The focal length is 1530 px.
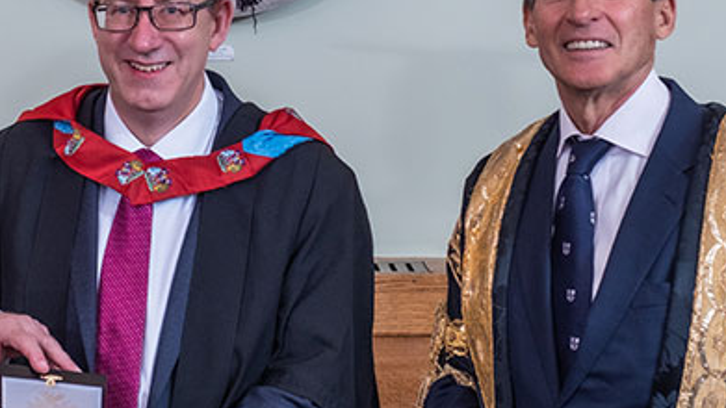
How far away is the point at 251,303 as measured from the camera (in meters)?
2.52

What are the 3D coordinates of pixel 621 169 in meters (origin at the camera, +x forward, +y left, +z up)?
(2.48, -0.40, 0.06)

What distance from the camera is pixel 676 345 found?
7.66ft

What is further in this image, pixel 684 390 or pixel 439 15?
pixel 439 15

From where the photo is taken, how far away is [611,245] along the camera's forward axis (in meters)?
2.42

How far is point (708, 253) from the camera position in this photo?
2.36 m

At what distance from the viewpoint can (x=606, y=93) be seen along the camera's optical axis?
246 centimetres

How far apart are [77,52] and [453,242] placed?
1.35 metres

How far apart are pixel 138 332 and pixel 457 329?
1.76ft

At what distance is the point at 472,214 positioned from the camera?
2616 mm

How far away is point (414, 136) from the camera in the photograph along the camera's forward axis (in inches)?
148

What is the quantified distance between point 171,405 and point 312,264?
1.10 feet

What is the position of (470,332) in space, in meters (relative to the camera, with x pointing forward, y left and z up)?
(2.54, -0.17, -0.21)

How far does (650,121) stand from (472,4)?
4.39ft

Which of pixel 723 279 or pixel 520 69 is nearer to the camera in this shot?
pixel 723 279

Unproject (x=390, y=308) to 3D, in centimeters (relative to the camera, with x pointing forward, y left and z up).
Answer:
(351, -6, -24)

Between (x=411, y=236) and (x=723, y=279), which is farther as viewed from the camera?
(x=411, y=236)

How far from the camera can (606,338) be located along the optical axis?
2350mm

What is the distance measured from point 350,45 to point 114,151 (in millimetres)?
1246

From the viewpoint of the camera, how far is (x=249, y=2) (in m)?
2.71

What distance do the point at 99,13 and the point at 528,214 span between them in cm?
78
